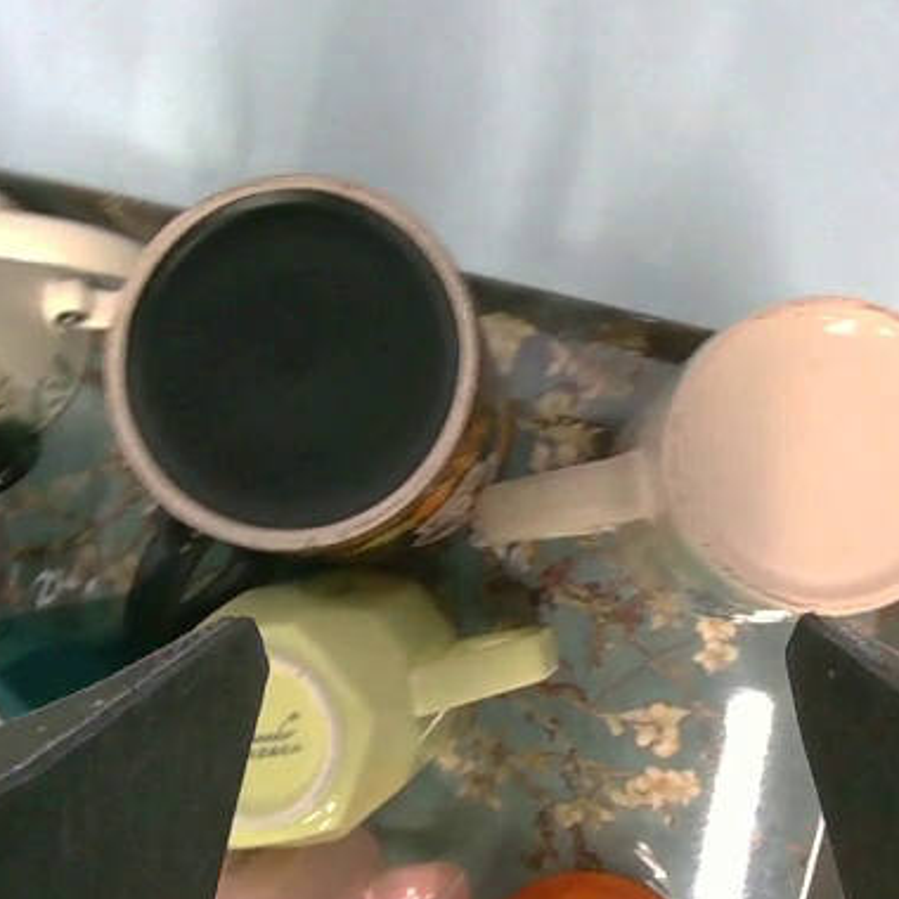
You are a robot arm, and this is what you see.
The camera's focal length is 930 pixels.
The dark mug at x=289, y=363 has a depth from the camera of 248mm.
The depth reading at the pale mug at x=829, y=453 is 210mm.
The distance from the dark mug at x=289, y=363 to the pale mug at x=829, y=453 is 140mm.
